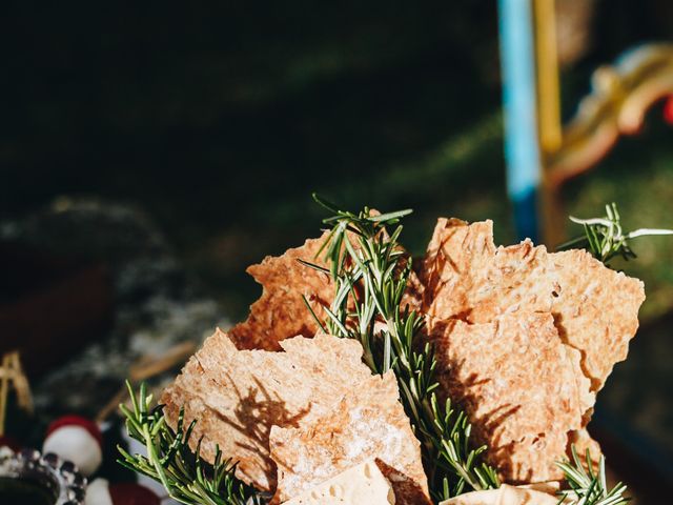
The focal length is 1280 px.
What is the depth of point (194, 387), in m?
0.552
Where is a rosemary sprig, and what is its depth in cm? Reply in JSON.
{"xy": [396, 340], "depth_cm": 53.8}
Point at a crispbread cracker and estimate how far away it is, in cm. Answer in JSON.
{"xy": [533, 288], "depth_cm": 55.0}
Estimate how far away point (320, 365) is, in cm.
53.4
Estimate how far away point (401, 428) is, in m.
0.530
